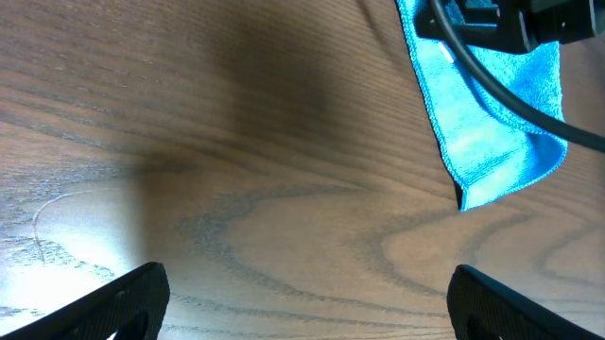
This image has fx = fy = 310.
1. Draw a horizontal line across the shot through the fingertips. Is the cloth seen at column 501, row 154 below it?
nope
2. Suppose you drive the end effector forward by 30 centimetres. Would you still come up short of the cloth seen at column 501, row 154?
nope
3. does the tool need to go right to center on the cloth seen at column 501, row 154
yep
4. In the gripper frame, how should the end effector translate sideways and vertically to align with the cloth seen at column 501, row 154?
16.9 centimetres right, then 3.0 centimetres down
